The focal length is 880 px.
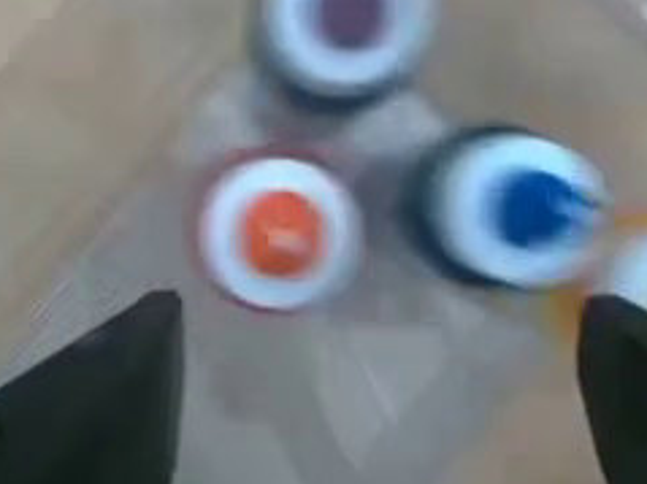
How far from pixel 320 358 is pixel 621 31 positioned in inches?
5.17

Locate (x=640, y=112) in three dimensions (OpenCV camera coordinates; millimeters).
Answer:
(94, -39, 260)

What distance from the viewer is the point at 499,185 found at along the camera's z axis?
15.8 cm

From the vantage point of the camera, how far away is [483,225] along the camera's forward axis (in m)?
0.160

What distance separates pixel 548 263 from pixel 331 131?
105 millimetres

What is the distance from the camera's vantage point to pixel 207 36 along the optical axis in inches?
9.71

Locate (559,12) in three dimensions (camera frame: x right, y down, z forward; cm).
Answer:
(7.0, -6.8, 25.6)

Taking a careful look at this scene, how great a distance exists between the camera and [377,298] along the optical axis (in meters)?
0.255

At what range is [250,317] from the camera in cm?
25.2

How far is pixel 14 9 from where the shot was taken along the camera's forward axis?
0.241 metres

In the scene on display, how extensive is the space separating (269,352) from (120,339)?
16.6 cm

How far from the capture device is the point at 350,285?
25.4 cm

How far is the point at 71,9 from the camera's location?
0.795ft

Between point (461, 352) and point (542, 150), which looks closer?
point (542, 150)

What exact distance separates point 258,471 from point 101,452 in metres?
0.189

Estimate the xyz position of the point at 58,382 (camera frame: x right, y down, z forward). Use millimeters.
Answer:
(-24, 12, 78)

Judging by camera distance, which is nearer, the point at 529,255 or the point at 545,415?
the point at 529,255

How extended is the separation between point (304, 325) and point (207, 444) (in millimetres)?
44

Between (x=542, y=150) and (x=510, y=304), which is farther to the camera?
(x=510, y=304)

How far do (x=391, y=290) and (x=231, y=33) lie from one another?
87mm

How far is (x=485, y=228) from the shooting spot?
0.523 feet
